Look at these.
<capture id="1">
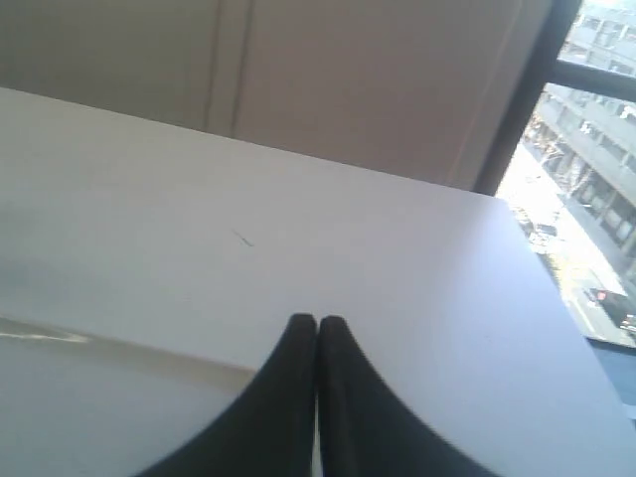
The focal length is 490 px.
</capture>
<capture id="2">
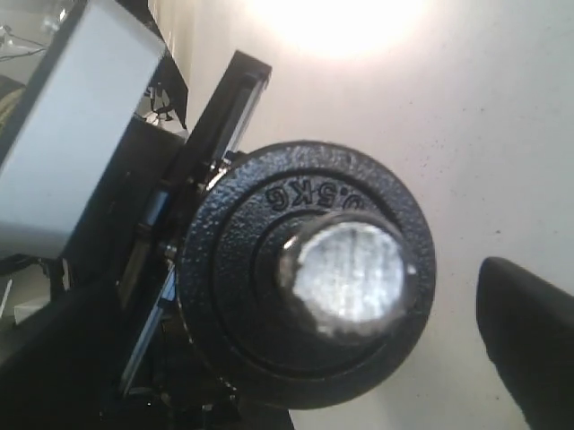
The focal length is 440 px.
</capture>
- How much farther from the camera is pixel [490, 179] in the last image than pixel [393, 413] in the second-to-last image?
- 5.0 in
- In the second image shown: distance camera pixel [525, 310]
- 3.7 in
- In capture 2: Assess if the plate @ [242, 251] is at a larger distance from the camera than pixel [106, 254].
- no
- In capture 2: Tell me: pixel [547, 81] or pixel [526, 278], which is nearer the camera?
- pixel [526, 278]
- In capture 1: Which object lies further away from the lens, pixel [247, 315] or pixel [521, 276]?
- pixel [521, 276]
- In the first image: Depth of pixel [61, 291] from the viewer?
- 15.1 in
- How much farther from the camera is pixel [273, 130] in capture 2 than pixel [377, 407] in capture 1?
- 14.8 in
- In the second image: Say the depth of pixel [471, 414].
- 7.9 in
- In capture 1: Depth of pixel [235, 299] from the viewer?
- 16.2 in
